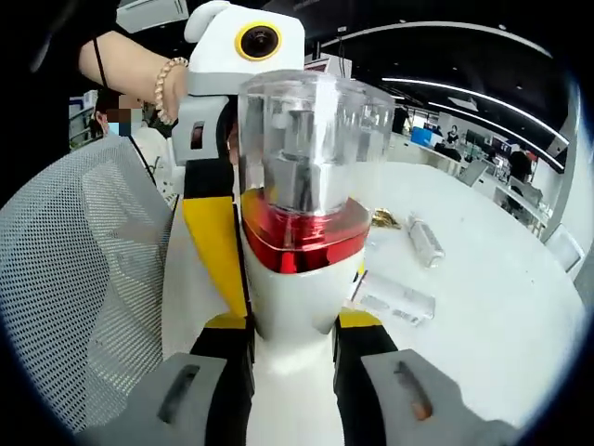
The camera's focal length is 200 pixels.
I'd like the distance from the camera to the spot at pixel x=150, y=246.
0.22 m
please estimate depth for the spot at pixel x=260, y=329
0.09 m
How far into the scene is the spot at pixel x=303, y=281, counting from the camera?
0.06 m
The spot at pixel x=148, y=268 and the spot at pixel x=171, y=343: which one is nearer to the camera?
The spot at pixel x=171, y=343
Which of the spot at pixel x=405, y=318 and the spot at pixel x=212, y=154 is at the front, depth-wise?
The spot at pixel x=212, y=154
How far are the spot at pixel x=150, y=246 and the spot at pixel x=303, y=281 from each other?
0.26 m
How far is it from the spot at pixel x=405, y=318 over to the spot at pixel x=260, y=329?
0.14 m
